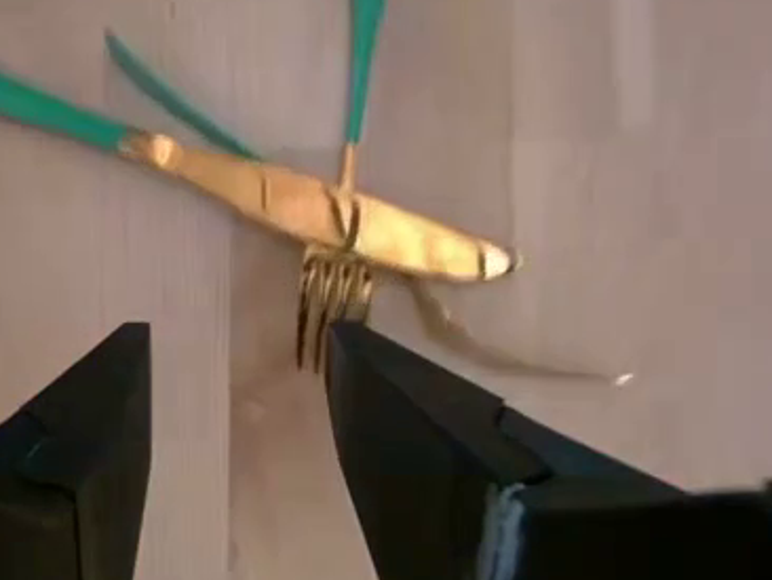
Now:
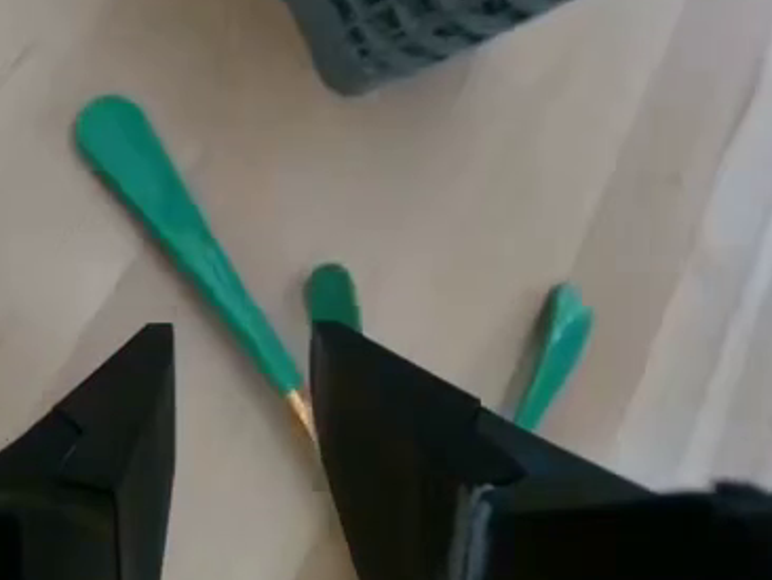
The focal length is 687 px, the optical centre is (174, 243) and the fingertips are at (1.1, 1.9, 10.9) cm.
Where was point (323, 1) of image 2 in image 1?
out of view
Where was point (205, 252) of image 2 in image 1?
[33, 100]
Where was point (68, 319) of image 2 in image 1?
out of view
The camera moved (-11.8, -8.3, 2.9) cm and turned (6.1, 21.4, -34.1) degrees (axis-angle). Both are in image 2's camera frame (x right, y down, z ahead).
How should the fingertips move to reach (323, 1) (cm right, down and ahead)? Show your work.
Match in image 1: out of view, so can't triangulate
Estimated depth ≈ 21.0 cm
Right of the camera = (x − centre x) × depth ÷ focal length = (323 − 174) × 21.0 ÷ 687 = 4.6 cm
Down from the camera = (y − centre y) × depth ÷ focal length = (1 − 243) × 21.0 ÷ 687 = -7.4 cm
From the fingertips = (right, down, depth) − fingertips = (4.6, -7.4, 21.0) − (1.1, 1.9, 10.9) = (3.5, -9.3, 10.1) cm
If I closed now, would that point be between the fingertips? no
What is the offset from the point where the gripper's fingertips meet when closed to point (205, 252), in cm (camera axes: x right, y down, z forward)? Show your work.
Match in image 1: (33, 100)
Lens distortion: small
Corrected for the turn = (33, 100) rotated by (-6.1, -21.4, 34.1) degrees = (-145, 18)
Disparity in x = -145 − 205 = -350 px
Pixels from centre = -145 − 174 = -319 px
Depth = (focal length × move right − pixels from centre × move ahead) ÷ disparity = (687 × (-11.8) − (-319) × 2.9) ÷ (-350) = (-8106.6 − (-925.1)) ÷ (-350) = -7181.5 ÷ (-350) = 20.5 cm
Right of the camera = (x − centre x) × depth ÷ focal length = (205 − 174) × 20.5 ÷ 687 = 0.9 cm
Down from the camera = (y − centre y) × depth ÷ focal length = (252 − 243) × 20.5 ÷ 687 = 0.3 cm
From the fingertips = (right, down, depth) − fingertips = (0.9, 0.3, 20.5) − (1.1, 1.9, 10.9) = (-0.2, -1.6, 9.6) cm
If I closed now, would that point be between the fingertips? no
